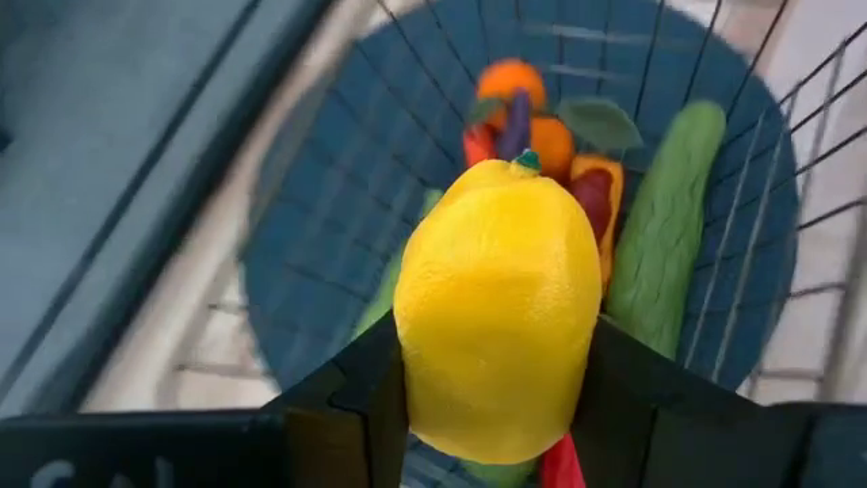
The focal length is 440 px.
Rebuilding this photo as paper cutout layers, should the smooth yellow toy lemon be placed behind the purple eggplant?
No.
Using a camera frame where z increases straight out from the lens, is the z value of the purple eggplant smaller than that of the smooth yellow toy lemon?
No.
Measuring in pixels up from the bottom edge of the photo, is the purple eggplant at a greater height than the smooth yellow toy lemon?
Yes.
